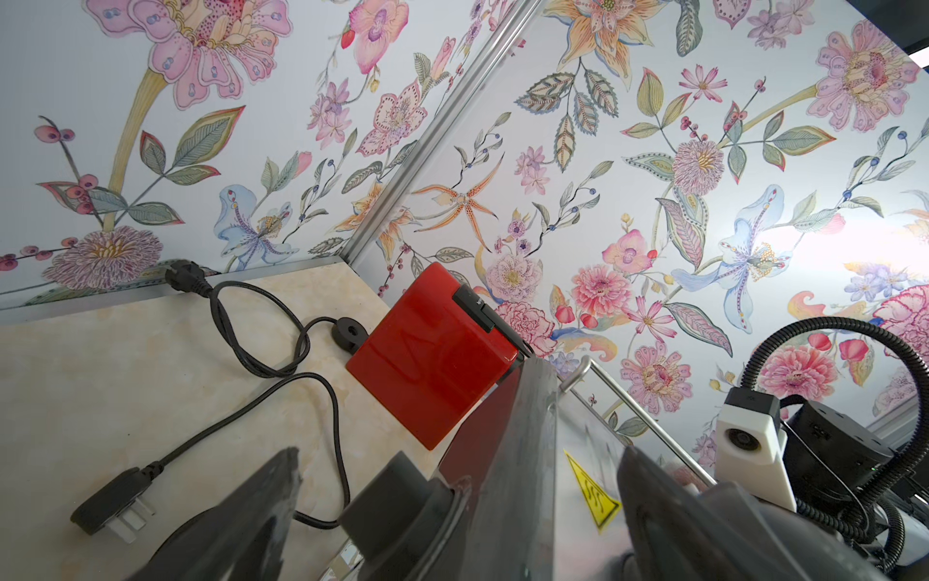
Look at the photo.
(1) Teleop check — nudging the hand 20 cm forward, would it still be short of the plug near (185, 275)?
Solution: yep
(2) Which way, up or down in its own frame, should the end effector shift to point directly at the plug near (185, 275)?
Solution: down
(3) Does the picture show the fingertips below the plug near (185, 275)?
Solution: yep
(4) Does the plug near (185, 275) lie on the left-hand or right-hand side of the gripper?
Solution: left
